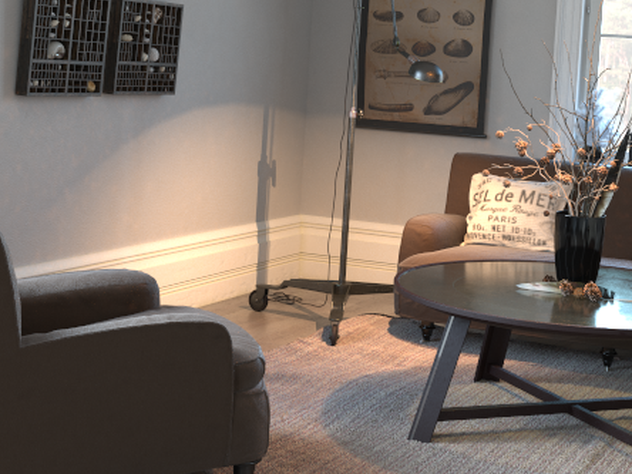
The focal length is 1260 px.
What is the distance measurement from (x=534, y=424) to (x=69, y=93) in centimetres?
226

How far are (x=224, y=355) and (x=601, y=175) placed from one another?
1.57m

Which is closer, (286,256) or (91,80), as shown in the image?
(91,80)

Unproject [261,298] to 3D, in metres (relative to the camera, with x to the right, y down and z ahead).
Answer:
(-0.26, 0.29, 6.21)

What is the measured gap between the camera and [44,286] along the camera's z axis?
3868mm

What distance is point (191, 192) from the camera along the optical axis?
617 centimetres

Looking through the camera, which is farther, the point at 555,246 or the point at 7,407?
the point at 555,246

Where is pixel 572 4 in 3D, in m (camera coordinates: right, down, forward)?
(1.33, -1.20, 6.38)

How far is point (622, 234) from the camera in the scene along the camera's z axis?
575cm

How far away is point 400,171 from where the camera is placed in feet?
22.7

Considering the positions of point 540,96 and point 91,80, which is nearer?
point 91,80

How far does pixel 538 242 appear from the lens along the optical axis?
5.72 meters

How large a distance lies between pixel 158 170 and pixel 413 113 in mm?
1590

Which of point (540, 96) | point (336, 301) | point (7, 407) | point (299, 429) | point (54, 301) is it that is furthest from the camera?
point (540, 96)

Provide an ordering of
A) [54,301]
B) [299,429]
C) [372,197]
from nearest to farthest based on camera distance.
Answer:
[54,301], [299,429], [372,197]

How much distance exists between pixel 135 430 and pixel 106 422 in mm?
82

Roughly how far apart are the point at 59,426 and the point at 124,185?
2.54 m

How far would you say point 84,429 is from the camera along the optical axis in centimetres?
327

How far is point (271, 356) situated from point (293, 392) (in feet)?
1.54

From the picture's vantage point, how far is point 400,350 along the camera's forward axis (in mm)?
5443

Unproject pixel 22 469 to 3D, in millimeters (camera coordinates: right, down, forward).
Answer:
(-705, 556, 3230)

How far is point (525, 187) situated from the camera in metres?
5.82

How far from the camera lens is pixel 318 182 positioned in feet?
23.5
